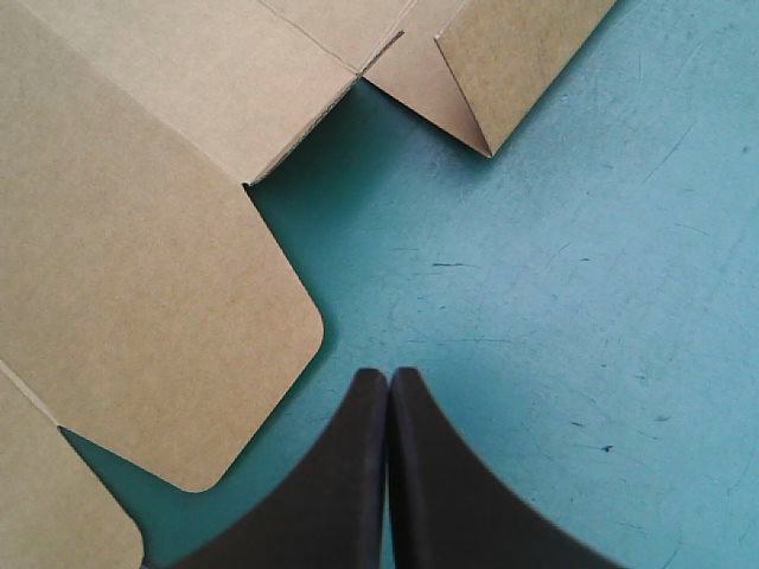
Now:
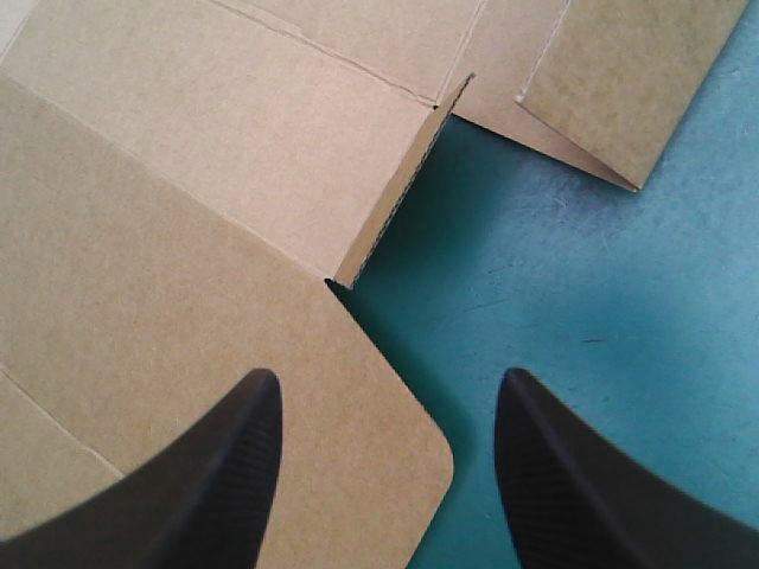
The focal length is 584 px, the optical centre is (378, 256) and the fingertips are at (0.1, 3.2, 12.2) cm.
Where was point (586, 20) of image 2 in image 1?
[484, 3]
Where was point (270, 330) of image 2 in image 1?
[182, 219]
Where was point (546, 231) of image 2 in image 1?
[422, 182]
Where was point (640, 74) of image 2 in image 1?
[508, 61]
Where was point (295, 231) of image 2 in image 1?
[223, 142]
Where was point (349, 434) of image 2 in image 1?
[237, 312]
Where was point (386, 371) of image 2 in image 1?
[281, 261]
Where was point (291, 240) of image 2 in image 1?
[218, 147]
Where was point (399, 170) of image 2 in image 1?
[320, 113]
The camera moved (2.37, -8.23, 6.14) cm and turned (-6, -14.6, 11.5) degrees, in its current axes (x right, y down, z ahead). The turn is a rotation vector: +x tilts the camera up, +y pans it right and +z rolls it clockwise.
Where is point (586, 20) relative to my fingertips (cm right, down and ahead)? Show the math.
Match in image 1: (484, 3)
Lens distortion: small
Corrected for the turn = (484, 3) rotated by (6, 14.6, -11.5) degrees = (590, -131)
Shift in y = -131 - 20 = -151 px
Pixels from centre = -131 - 256 = -387 px
Depth = (focal length * move down - pixels from centre * move ahead) / shift = (584 * (-8.23) - (-387) * 6.14) / (-151) = (-4806.32 - (-2376.18)) / (-151) = -2430.14 / (-151) = 16.1 cm
Right of the camera = (x - centre x) * depth / focal length = (586 - 378) * 16.1 / 584 = 5.7 cm
Down from the camera = (y - centre y) * depth / focal length = (20 - 256) * 16.1 / 584 = -6.5 cm
From the fingertips = (right, down, depth) - fingertips = (5.7, -6.5, 16.1) - (0.1, 3.2, 12.2) = (5.6, -9.7, 3.9) cm
Between the fingers? no
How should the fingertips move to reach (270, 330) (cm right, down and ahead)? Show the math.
Match in image 1: (182, 219)
Lens distortion: small
Corrected for the turn = (182, 219) rotated by (6, 14.6, -11.5) degrees = (327, 184)
Shift in y = 184 - 330 = -146 px
Pixels from centre = 184 - 256 = -72 px
Depth = (focal length * move down - pixels from centre * move ahead) / shift = (584 * (-8.23) - (-72) * 6.14) / (-146) = (-4806.32 - (-442.08)) / (-146) = -4364.24 / (-146) = 29.9 cm
Right of the camera = (x - centre x) * depth / focal length = (270 - 378) * 29.9 / 584 = -5.5 cm
Down from the camera = (y - centre y) * depth / focal length = (330 - 256) * 29.9 / 584 = 3.8 cm
From the fingertips = (right, down, depth) - fingertips = (-5.5, 3.8, 29.9) - (0.1, 3.2, 12.2) = (-5.6, 0.6, 17.7) cm
Between the fingers? no
